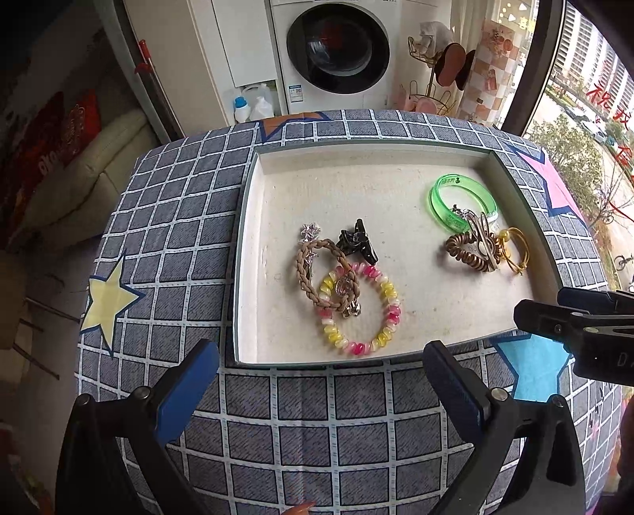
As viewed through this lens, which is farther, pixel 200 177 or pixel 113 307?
pixel 200 177

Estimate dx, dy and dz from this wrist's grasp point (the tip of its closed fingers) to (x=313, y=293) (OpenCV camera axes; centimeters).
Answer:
(-0.4, -1.7, 5.7)

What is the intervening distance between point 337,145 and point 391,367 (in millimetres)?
215

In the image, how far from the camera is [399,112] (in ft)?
0.99

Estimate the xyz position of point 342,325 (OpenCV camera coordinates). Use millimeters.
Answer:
(17, 41, 181)

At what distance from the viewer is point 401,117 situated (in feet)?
0.98

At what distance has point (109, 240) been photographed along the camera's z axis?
0.799 ft

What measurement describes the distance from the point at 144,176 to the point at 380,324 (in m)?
0.39

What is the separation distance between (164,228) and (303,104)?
122.3cm

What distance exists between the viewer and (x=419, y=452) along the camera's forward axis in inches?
5.31

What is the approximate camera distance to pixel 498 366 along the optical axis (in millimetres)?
156

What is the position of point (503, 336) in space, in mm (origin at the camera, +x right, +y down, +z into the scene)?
(163, 58, 166)

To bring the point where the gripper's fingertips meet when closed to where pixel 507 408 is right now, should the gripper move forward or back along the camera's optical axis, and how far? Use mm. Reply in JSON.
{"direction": "back", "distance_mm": 76}

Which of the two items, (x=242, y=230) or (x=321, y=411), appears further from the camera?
(x=242, y=230)

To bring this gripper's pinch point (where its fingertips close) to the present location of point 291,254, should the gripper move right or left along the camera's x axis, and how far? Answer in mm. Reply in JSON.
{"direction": "left", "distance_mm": 24}

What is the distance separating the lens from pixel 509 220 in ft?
0.69

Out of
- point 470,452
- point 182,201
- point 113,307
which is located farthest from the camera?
point 182,201

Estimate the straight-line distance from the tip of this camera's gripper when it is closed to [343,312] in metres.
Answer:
0.06

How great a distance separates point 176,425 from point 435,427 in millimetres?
172

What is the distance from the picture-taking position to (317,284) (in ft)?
0.64

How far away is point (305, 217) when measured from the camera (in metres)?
0.23

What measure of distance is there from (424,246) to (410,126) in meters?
0.21

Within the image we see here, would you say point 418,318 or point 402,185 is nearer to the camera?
point 418,318

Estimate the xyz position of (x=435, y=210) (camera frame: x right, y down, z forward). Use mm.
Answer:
(115, -60, 218)

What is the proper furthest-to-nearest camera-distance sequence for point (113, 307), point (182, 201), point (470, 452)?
point (182, 201) → point (113, 307) → point (470, 452)

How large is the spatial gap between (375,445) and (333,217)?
197mm

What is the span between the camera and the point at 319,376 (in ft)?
0.55
